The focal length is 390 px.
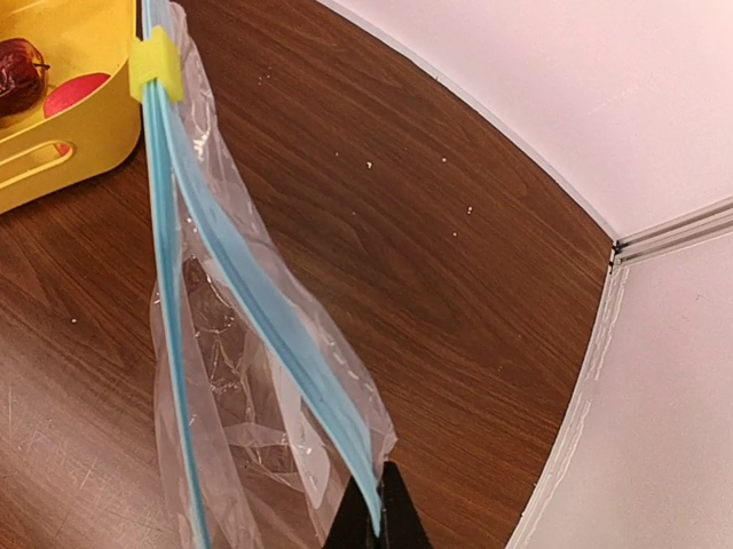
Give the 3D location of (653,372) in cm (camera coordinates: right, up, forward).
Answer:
(32.6, -11.6, 35.9)

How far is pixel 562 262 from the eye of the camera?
1.385 ft

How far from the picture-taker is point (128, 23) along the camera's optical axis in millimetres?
290

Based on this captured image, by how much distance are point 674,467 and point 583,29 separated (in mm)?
450

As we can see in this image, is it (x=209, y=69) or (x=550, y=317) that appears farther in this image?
(x=550, y=317)

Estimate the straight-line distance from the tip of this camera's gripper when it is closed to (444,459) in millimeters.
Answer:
260

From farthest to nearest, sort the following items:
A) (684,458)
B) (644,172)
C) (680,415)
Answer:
(644,172) > (680,415) > (684,458)

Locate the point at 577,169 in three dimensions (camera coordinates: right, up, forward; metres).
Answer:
(0.269, 0.134, 0.448)

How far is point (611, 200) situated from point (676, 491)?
372 millimetres

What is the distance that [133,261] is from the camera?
26.5 cm

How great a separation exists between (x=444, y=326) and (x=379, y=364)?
2.82 inches

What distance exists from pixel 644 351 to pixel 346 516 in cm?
46.9

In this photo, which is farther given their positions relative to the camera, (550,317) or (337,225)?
(550,317)

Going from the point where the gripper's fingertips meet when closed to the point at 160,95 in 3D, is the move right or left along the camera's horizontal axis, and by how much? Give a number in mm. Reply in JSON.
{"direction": "left", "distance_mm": 40}

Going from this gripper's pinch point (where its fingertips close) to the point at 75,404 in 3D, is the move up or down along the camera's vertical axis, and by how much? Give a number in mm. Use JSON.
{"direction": "down", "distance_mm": 46}

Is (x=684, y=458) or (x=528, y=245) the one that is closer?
(x=684, y=458)

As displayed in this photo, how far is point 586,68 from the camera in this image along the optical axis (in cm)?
33.6

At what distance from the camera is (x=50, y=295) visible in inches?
9.16

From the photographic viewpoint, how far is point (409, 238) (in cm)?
35.4

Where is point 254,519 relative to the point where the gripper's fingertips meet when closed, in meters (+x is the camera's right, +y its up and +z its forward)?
(-0.087, -0.125, 0.141)

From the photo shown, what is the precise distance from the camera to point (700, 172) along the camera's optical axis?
13.46 inches

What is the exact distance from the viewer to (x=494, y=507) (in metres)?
0.322

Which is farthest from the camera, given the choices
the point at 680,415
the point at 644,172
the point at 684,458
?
the point at 644,172

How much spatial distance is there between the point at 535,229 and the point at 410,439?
26.8 centimetres

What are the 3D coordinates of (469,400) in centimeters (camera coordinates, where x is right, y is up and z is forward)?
(8.9, -11.9, 33.8)

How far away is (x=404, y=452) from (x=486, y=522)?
125mm

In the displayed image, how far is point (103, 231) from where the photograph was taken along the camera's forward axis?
0.259m
